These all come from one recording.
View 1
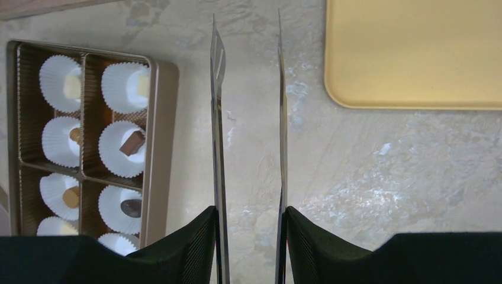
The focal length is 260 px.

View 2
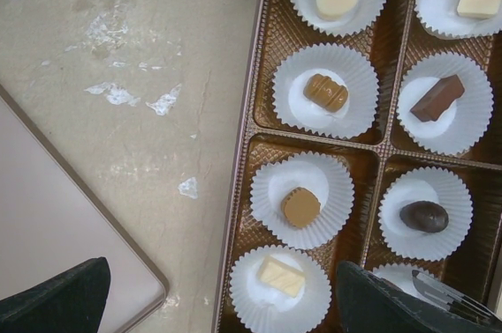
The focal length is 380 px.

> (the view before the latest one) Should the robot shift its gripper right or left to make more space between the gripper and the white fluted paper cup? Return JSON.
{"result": "right"}
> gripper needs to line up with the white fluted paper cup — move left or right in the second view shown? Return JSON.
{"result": "right"}
